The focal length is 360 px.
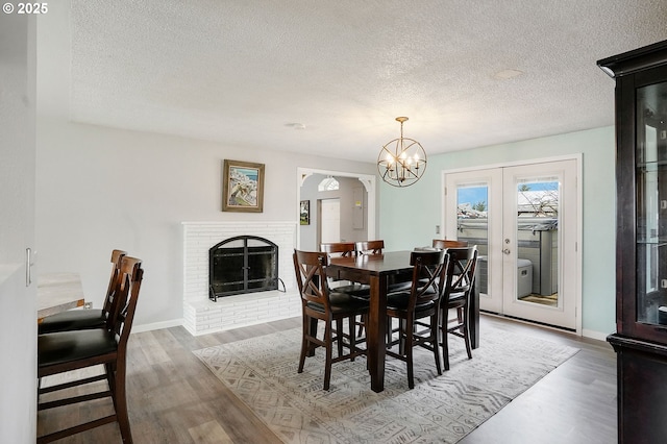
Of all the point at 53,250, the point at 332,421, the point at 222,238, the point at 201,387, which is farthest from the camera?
the point at 222,238

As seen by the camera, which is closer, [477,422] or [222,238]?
[477,422]

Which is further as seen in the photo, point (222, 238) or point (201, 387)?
point (222, 238)

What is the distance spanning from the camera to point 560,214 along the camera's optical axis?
14.3ft

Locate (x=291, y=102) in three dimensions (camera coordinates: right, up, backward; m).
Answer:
(-0.37, 1.06, -3.17)

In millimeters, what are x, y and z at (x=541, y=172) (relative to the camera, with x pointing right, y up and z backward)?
(2611, 622, -4484)

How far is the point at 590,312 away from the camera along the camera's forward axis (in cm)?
411

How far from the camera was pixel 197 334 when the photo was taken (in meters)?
4.07

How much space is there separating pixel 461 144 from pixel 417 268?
2782mm

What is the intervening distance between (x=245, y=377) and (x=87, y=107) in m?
2.84

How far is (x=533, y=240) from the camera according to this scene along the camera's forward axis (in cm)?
460

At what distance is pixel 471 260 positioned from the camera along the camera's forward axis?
3363 millimetres

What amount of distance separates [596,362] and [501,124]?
8.22 feet

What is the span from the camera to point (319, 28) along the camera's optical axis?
1.96 m

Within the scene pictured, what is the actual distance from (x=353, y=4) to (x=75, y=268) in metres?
3.86

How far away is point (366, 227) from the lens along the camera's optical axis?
7.17m

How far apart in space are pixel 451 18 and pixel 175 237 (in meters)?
3.83

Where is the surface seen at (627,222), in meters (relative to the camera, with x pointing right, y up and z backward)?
(1.28, 0.00, -1.56)

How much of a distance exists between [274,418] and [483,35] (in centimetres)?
267

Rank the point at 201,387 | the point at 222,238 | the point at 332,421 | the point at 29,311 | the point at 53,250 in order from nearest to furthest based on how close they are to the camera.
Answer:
the point at 29,311 → the point at 332,421 → the point at 201,387 → the point at 53,250 → the point at 222,238

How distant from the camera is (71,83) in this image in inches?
109

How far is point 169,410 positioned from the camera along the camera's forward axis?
8.00ft

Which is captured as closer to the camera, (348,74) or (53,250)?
(348,74)
